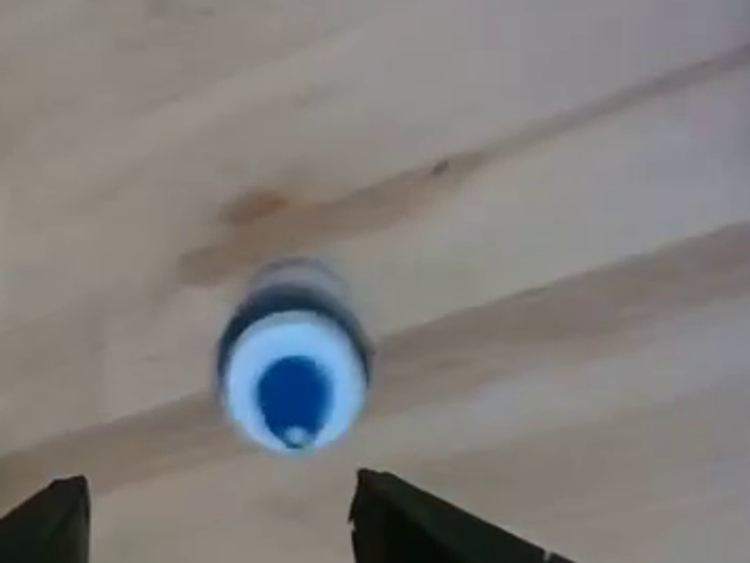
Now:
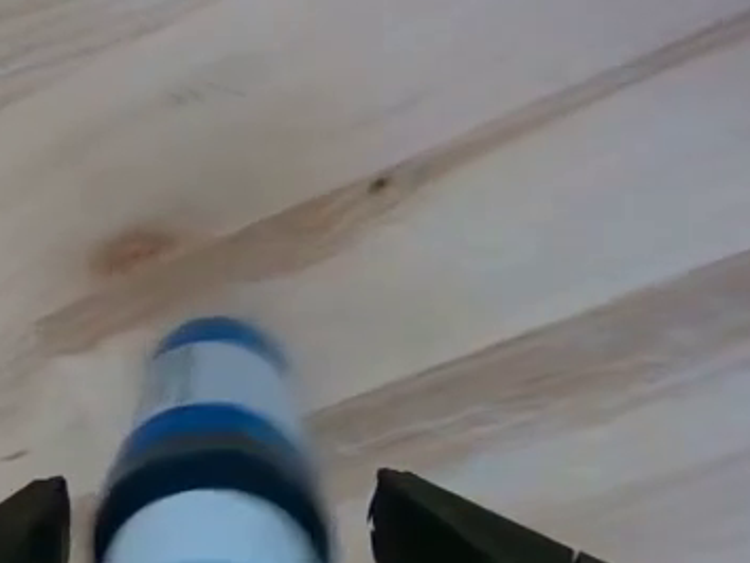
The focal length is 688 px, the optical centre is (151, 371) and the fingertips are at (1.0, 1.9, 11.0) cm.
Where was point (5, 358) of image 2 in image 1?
[149, 284]
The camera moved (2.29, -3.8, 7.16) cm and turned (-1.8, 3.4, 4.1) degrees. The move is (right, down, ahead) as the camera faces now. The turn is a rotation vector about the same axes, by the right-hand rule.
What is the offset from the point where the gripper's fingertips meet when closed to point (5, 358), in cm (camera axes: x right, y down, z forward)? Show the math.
Match in image 1: (149, 284)
Lens distortion: small
With the camera's turn undone = (149, 284) rotated by (1.8, -3.4, -4.1) degrees = (101, 264)
Disparity in x = 101 - 5 = 96 px
Pixels from centre = 101 - 151 = -50 px
Depth = (focal length * move right - pixels from centre * move ahead) / disparity = (688 * 2.29 - (-50) * 7.16) / 96 = (1575.52 - (-358)) / 96 = 1933.52 / 96 = 20.1 cm
Right of the camera = (x - centre x) * depth / focal length = (5 - 151) * 20.1 / 688 = -4.3 cm
Down from the camera = (y - centre y) * depth / focal length = (358 - 371) * 20.1 / 688 = -0.4 cm
Offset = (right, down, depth) - fingertips = (-4.3, -0.4, 20.1) - (1.0, 1.9, 11.0) = (-5.3, -2.3, 9.1) cm
Would closing now pinch that exact spot? no
